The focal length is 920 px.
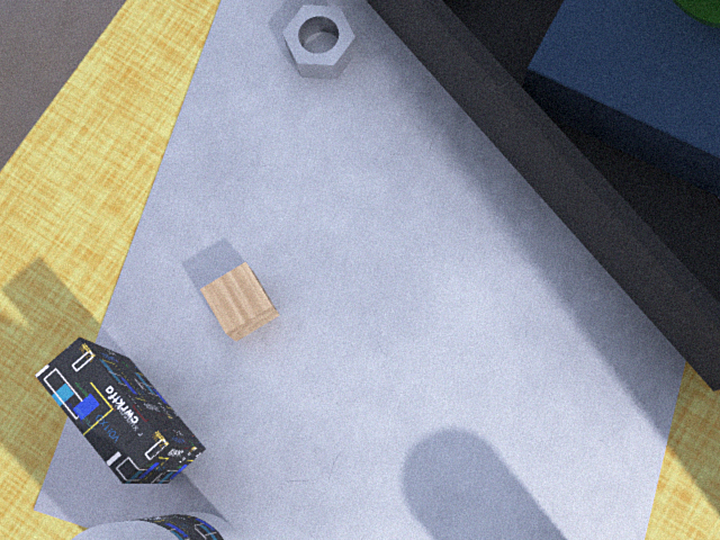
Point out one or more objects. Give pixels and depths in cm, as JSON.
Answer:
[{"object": "cube", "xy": [240, 302], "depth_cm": 51.4}, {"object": "nut", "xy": [313, 25], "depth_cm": 56.9}, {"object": "box", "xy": [119, 413], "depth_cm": 45.1}]

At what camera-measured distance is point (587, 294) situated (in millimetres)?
532

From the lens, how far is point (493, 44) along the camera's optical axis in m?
0.567

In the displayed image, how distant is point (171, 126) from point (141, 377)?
158 millimetres

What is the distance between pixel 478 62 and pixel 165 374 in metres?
0.249

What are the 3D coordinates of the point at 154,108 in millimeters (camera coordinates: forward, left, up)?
(577, 128, 100)

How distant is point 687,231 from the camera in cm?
53.3

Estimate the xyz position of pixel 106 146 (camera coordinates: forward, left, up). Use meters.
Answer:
(0.574, 0.157, 0.076)

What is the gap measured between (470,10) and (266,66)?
0.132 meters

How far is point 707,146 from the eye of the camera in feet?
1.610

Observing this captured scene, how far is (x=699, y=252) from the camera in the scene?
20.86 inches

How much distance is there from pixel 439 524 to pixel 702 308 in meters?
0.183

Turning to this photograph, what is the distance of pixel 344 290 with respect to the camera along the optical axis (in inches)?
21.32

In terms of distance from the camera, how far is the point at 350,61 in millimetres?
573

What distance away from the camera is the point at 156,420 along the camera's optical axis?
467 mm
